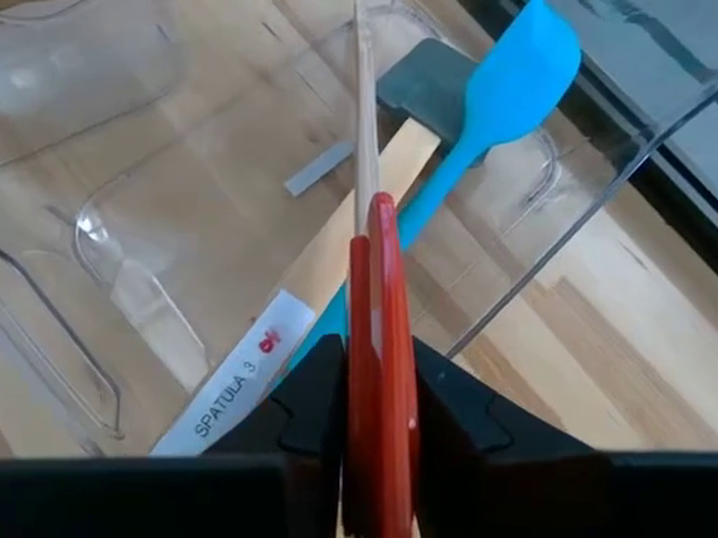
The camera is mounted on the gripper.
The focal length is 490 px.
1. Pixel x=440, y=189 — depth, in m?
0.213 m, roughly.
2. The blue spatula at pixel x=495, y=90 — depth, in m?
0.214 m, roughly.
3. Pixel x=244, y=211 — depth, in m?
0.235 m, roughly.
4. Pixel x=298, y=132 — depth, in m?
0.252 m, roughly.
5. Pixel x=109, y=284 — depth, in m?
0.213 m, roughly.
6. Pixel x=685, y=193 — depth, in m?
0.281 m, roughly.
